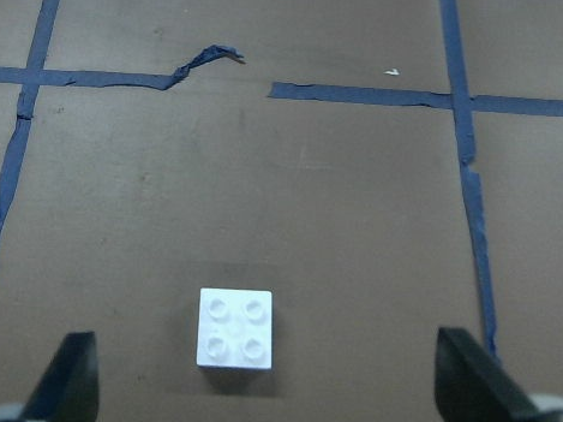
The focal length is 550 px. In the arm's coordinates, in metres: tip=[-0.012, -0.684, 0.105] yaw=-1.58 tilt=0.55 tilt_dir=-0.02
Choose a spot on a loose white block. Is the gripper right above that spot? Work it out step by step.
Loose white block: pixel (235, 327)
Spot straight below the gripper: (252, 368)
Gap right in the image ≈ -0.007 m
Gap up in the image ≈ 0.017 m
Image right, in the arm's axes = (cos(yaw), sin(yaw)) = (cos(-1.58), sin(-1.58)) = (-0.009, -1.000)
Image up, in the arm's axes = (-sin(yaw), cos(yaw)) = (1.000, -0.009)
Move = gap right * image right + gap up * image up = -0.007 * (-0.009, -1.000) + 0.017 * (1.000, -0.009) = (0.017, 0.007) m
Goal = tip + move = (-0.012, -0.684) + (0.017, 0.007) = (0.005, -0.677) m
Length of the move = sqrt(0.017^2 + 0.007^2) = 0.018 m
Lined up (within 0.02 m)? 0.018 < 0.02, so yes
